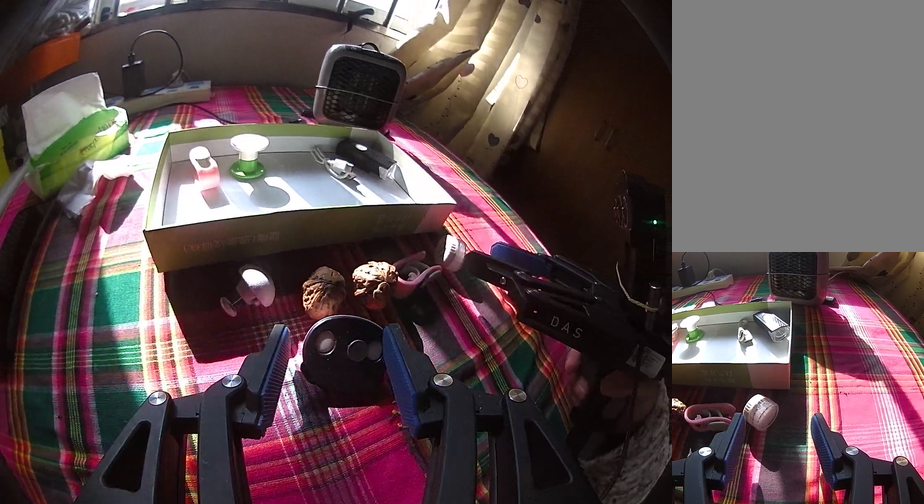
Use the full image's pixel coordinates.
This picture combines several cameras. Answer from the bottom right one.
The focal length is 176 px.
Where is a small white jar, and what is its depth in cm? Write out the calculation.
Location: (761, 411)
Edges: (750, 425), (770, 398)
Size in the image = √((770 − 750)² + (425 − 398)²) = 34 px
Physical size ≈ 2.7 cm
Distance = focal length × physical size ÷ size in the image = 176 × 2.7 ÷ 34 = 14.0 cm
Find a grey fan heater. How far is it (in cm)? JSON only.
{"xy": [797, 271], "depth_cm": 26.9}
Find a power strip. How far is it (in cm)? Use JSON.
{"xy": [704, 282], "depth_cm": 46.5}
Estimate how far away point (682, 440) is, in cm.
14.3
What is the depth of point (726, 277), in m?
0.466
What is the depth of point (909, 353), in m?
0.205
